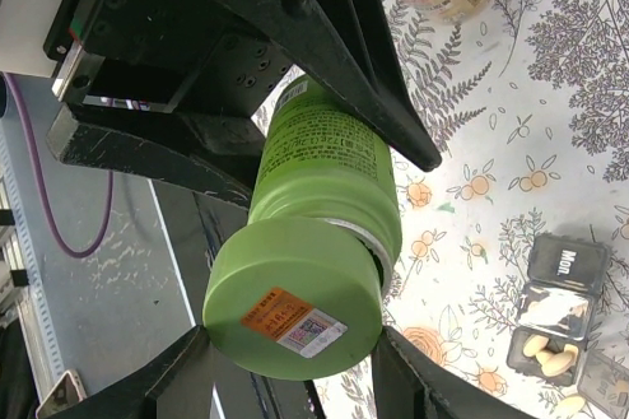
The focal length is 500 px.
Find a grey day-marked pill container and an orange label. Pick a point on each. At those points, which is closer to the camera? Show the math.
Grey day-marked pill container: at (606, 383), depth: about 29.0 cm
Orange label: at (279, 311), depth: about 13.2 cm
Depths: 13.2 < 29.0
Closer: orange label
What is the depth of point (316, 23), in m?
0.15
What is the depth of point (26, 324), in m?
0.83
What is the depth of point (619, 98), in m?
0.28
